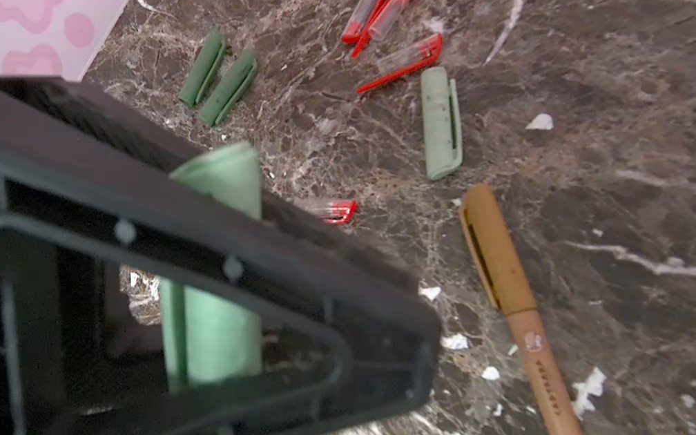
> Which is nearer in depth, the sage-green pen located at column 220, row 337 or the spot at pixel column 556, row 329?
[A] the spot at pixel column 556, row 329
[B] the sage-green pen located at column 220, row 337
B
